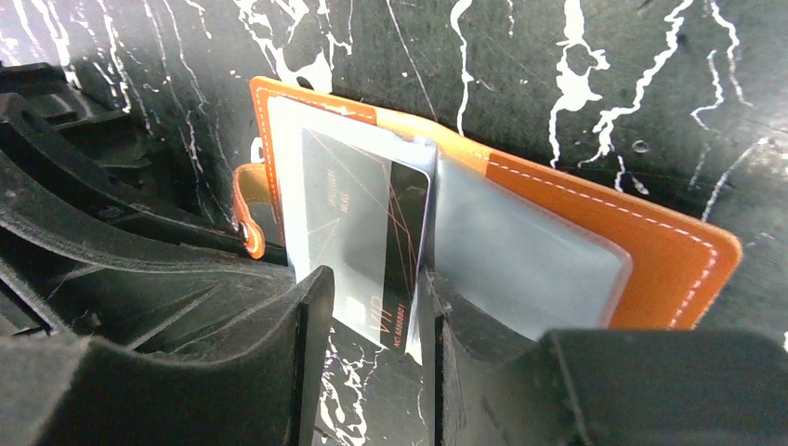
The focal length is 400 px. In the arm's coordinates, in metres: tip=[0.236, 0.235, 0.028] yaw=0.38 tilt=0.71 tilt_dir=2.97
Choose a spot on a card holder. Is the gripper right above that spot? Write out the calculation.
Card holder: pixel (685, 253)
Going straight down, the gripper lands at: (379, 270)
Error right in the image ≈ 0.086 m
Error up in the image ≈ 0.038 m
Image right, in the arm's axes = (cos(yaw), sin(yaw)) = (cos(0.38), sin(0.38)) = (0.929, 0.371)
Image up, in the arm's axes = (-sin(yaw), cos(yaw)) = (-0.371, 0.929)
Move = error right * image right + error up * image up = 0.086 * (0.929, 0.371) + 0.038 * (-0.371, 0.929) = (0.066, 0.067) m
Target = tip + move = (0.236, 0.235) + (0.066, 0.067) = (0.302, 0.302) m
Length of the move = sqrt(0.066^2 + 0.067^2) = 0.094 m
Lined up (within 0.02 m)? 0.094 >= 0.02, so no
